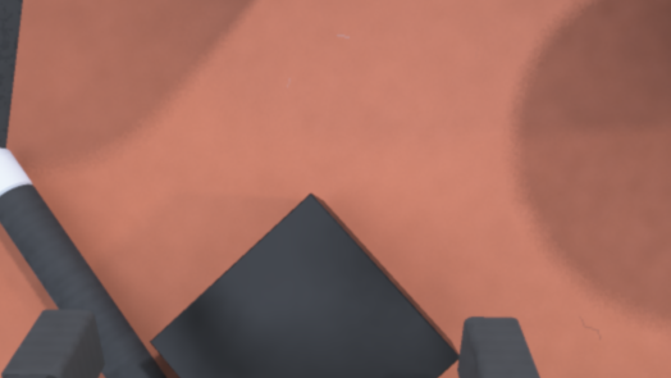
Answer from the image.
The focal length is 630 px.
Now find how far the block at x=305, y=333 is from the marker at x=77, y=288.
~2.6 inches
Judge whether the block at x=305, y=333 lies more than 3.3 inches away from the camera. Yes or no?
yes
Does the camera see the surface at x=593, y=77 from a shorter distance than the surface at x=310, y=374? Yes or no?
no
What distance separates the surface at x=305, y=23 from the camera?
~7.1 inches
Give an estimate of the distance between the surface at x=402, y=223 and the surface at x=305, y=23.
~2.5 inches
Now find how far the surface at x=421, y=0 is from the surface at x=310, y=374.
~4.2 inches
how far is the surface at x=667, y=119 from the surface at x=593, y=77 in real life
~0.9 inches
